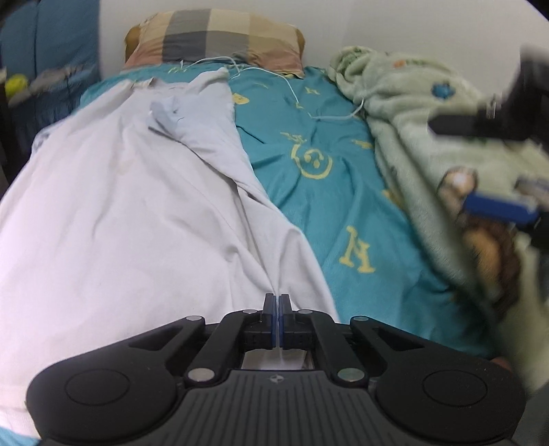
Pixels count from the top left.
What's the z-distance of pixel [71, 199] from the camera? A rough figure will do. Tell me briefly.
Somewhere near 236 mm.

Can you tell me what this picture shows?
A black gripper is held over a bed with rumpled white and pale grey fabric lying on a patterned sheet, with more bedding around it.

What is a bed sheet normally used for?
It is used to cover a mattress so that people have a clean, comfortable surface to sleep on.

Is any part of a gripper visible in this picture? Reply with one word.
Yes

